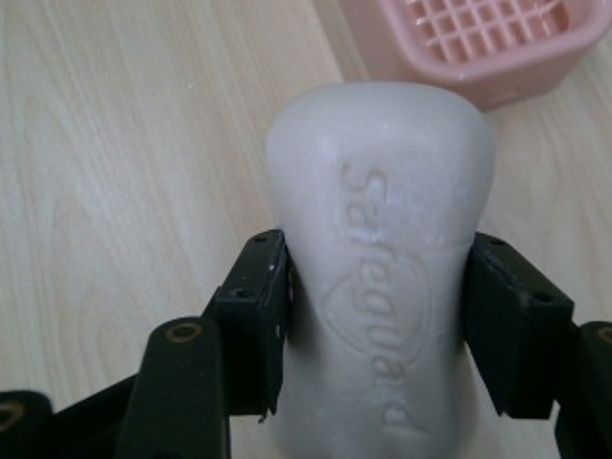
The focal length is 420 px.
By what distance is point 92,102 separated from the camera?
17.0 centimetres

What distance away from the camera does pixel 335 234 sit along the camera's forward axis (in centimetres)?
7.3

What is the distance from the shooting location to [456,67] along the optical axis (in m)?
0.138

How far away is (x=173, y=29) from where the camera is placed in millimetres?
176

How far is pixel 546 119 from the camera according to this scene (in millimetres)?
170

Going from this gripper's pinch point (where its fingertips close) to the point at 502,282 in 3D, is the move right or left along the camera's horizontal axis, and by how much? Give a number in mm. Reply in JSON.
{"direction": "right", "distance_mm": 18}

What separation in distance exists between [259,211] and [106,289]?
0.205ft

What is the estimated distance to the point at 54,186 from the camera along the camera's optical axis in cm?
16.4

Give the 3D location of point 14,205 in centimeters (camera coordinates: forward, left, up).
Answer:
(16.2, 10.9, 0.9)

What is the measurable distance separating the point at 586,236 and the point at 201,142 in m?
0.159

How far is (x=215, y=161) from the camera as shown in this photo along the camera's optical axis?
165 mm

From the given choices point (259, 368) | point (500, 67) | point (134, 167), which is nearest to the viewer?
point (259, 368)

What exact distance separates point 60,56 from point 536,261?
20.9cm

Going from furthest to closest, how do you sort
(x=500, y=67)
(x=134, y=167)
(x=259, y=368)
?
(x=134, y=167) → (x=500, y=67) → (x=259, y=368)

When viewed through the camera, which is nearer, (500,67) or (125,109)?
(500,67)

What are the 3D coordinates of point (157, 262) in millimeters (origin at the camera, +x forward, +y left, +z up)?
(158, 55, -12)

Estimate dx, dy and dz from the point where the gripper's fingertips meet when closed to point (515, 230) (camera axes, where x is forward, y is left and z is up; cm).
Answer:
(4.9, -6.8, 0.6)

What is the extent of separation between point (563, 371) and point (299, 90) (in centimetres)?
14.0

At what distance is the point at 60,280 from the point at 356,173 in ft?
0.437

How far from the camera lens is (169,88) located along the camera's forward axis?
0.171 meters

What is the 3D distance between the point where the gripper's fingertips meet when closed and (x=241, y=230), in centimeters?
6.3

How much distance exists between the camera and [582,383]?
0.058 metres

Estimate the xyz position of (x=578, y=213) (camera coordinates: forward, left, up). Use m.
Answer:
(0.163, -0.111, 0.007)

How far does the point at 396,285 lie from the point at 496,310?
0.060ft

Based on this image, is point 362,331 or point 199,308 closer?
point 362,331

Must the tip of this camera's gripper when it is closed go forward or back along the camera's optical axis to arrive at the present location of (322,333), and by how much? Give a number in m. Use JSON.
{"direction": "back", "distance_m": 0.036}

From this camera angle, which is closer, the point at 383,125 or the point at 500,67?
the point at 383,125
